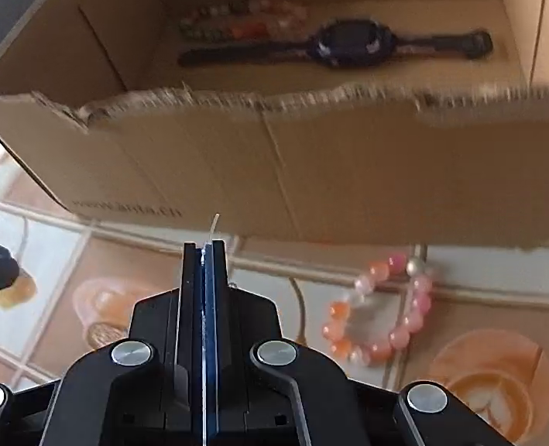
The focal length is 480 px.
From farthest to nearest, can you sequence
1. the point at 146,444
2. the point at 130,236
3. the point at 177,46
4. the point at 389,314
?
the point at 177,46 → the point at 130,236 → the point at 389,314 → the point at 146,444

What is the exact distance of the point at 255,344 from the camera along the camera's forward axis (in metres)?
0.089

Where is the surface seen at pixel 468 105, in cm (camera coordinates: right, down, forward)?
(6.4, -3.5, 14.2)

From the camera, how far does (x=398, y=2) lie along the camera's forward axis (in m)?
0.333

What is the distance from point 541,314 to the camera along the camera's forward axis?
0.200m

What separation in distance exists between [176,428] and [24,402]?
27 millimetres

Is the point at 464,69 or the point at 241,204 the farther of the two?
the point at 464,69

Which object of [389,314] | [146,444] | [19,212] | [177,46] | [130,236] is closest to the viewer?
[146,444]

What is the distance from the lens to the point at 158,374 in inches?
3.31

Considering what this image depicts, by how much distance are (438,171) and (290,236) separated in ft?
0.310

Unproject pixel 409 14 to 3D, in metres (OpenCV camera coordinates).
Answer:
(0.105, -0.151, 0.323)

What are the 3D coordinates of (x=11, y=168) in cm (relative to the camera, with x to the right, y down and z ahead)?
(-20.6, -3.8, 33.3)

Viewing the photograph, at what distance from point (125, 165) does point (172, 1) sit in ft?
0.742

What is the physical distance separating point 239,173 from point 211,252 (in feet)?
0.309

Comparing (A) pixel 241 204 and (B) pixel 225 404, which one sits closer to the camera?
(B) pixel 225 404

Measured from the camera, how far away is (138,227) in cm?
27.8

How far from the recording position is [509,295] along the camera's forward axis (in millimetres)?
210

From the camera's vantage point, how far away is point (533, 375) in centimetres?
18.7

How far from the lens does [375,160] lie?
177 millimetres

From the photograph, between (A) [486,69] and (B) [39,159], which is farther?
(A) [486,69]

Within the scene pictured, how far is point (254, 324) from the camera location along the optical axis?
0.100m

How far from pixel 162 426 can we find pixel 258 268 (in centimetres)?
17.5

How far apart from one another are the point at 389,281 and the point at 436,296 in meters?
0.025
